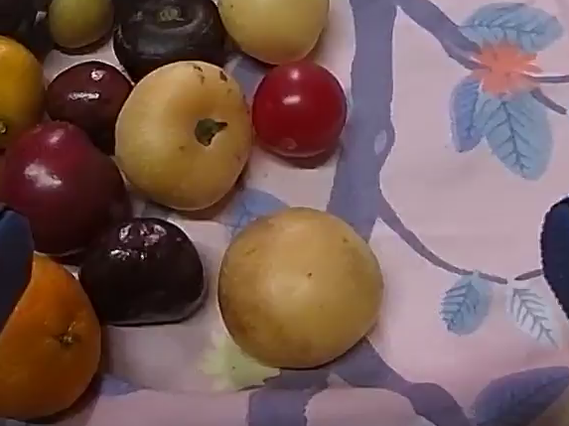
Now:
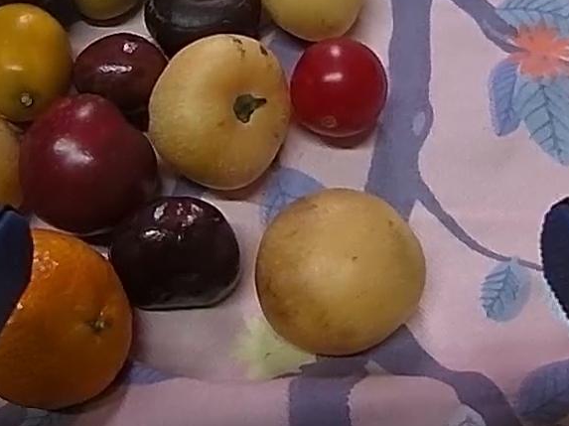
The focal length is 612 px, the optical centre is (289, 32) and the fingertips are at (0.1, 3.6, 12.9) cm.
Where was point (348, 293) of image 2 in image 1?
[304, 308]
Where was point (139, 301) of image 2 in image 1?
[108, 317]
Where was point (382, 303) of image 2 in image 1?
[338, 318]
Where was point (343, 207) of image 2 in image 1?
[300, 226]
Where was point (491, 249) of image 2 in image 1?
[452, 264]
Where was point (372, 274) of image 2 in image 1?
[328, 290]
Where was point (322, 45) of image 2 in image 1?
[283, 68]
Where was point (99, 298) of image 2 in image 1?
[68, 315]
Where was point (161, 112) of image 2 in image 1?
[126, 137]
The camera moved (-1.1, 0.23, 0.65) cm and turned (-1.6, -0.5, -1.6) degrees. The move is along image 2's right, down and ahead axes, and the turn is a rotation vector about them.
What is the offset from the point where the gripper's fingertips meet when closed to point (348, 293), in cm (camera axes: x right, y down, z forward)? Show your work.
Same point in image 1: (304, 308)
Lens distortion: noticeable, but triangulation still works here
Corrected for the turn = (304, 308) rotated by (1.6, 0.5, 1.6) degrees = (302, 288)
Shift in x = 302 - 348 = -46 px
Pixels from centre = 302 - 289 = 13 px
Depth = (focal length * move right - pixels from centre * move ahead) / shift = (612 * (-1.1) - 13 * 0.65) / (-46) = (-673.2 - 8.45) / (-46) = -681.65 / (-46) = 14.8 cm
Right of the camera ~ 1.5 cm
Down from the camera ~ 6.8 cm
From the fingertips = (right, down, depth) - fingertips = (1.5, 6.8, 14.8) - (0.1, 3.6, 12.9) = (1.4, 3.2, 1.9) cm
Between the fingers? no
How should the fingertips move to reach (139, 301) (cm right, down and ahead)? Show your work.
Same point in image 1: (108, 317)
Lens distortion: too large to triangulate
Estimated depth ~ 15.0 cm
Right of the camera ~ -4.0 cm
Down from the camera ~ 7.2 cm
From the fingertips = (right, down, depth) - fingertips = (-4.0, 7.2, 15.0) - (0.1, 3.6, 12.9) = (-4.1, 3.6, 2.1) cm
Between the fingers? no
